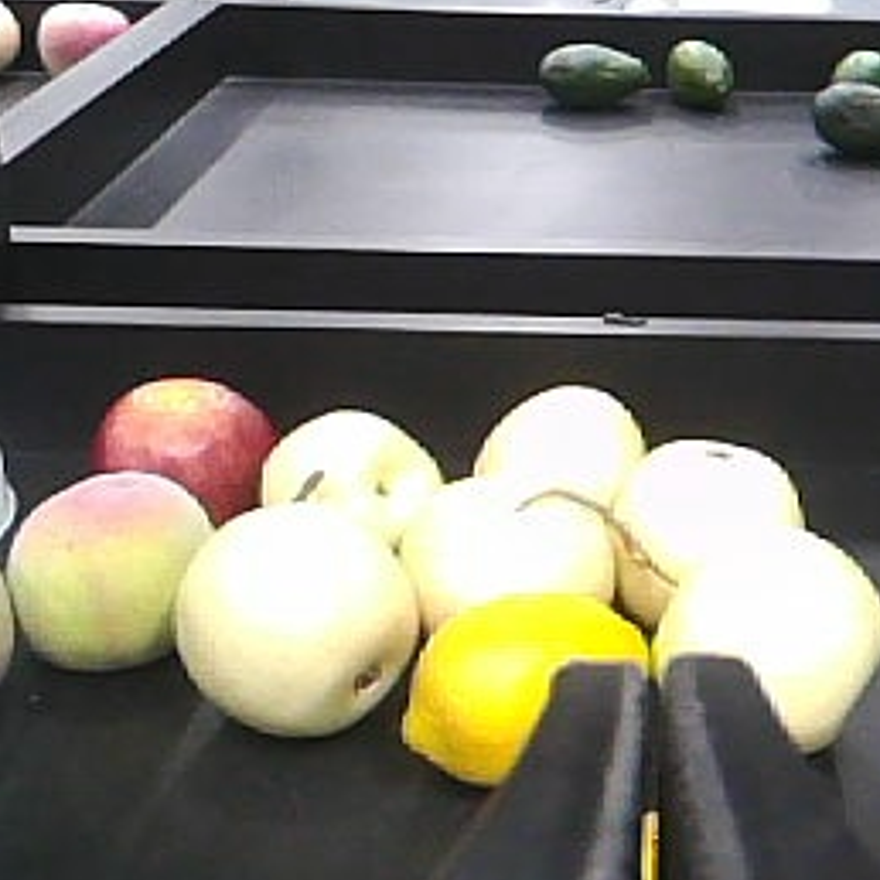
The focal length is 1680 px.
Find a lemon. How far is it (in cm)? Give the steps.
Location: (482, 687)
Edges: (414, 748), (598, 601)
Size in pixels = √((598 − 414)² + (748 − 601)²) = 236 px
Physical size ≈ 8.0 cm
Distance from the camera = focal length × physical size ÷ size in pixels = 1680 × 8.0 ÷ 236 = 56.9 cm
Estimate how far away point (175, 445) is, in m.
0.709
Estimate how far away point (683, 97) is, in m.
1.502
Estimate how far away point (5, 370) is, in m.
0.821
